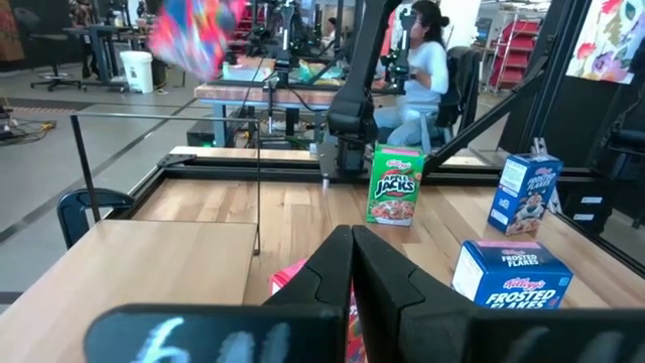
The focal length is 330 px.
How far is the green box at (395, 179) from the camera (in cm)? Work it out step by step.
Physical span ~ 12.5 cm
Endpoints: (390, 224), (400, 148)
Span in pixels = sqrt((400 - 390)**2 + (224 - 148)**2) = 77 px
Depth = focal length * physical span / span in pixels = 330 * 12.5 / 77 = 53.6 cm
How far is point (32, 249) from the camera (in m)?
1.719
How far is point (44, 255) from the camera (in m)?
1.683
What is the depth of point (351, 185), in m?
0.659
